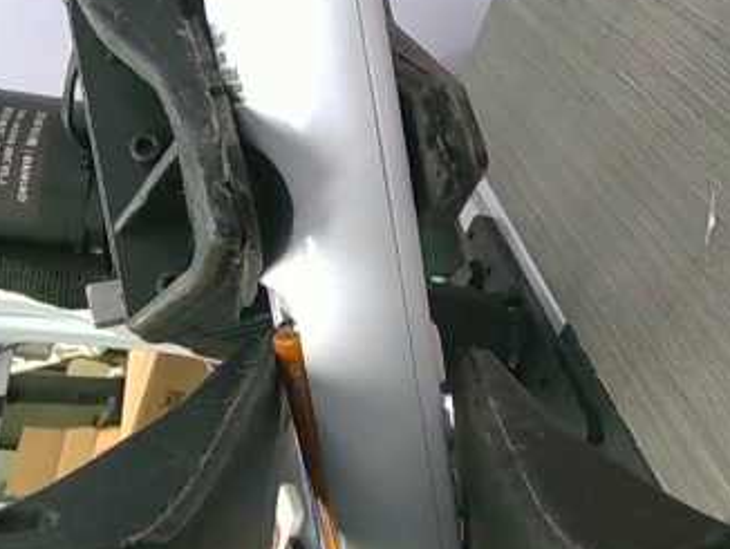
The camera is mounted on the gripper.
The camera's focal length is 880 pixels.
the depth at point (431, 482), in millimetres? No need to be exact.
Answer: 122
What depth does the camera see point (323, 258) at, in millimetres? No need to be exact.
Answer: 117
whats closer to the camera point (169, 467) or point (25, 202)
Answer: point (169, 467)
Point (54, 471) is how far from the camera, in millimetres? No need to be exact.
Answer: 3146
closer one? point (607, 115) / point (473, 281)
Answer: point (607, 115)
